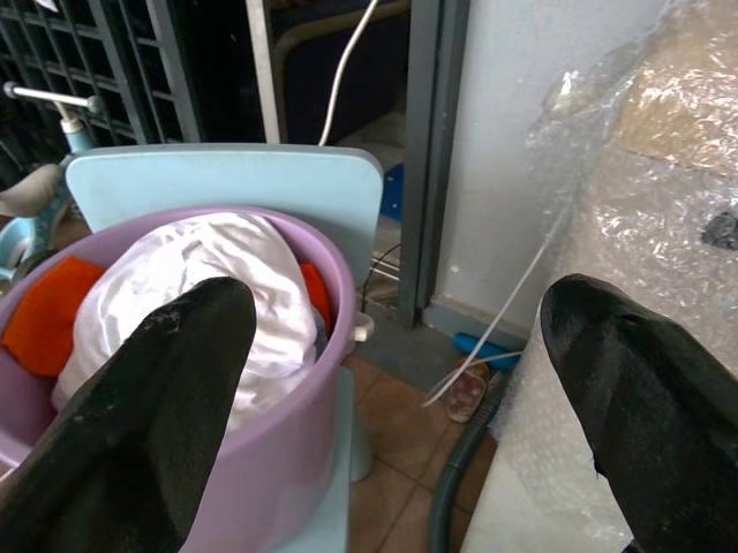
**Question:** From the camera, how far is point (277,63)? Give it in mm. Just the number.
**Answer:** 1312

**Question:** Point (436,419) is how far from the camera? Give it in mm. Just the number.
**Answer:** 1020

**Question:** Estimate how far from the lens point (311,278) is. Give it in mm. Just the number.
**Answer:** 509

